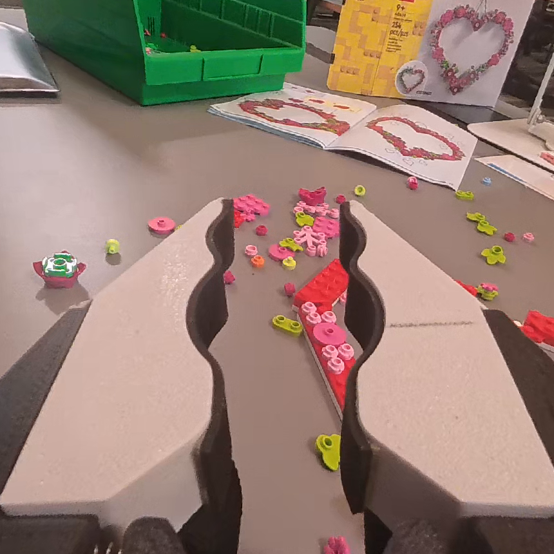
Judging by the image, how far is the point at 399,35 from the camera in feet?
1.99

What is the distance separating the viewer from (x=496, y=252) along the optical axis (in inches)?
13.63

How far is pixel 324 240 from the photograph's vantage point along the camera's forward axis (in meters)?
0.33

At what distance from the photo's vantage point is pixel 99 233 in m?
0.31

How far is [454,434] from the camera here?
7.3cm

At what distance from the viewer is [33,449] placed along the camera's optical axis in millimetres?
72

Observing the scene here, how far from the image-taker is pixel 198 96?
0.52 metres

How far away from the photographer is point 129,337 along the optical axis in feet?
0.29

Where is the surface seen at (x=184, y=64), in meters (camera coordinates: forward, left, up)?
(0.472, 0.086, 0.198)

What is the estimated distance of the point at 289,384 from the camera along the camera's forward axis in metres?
0.23
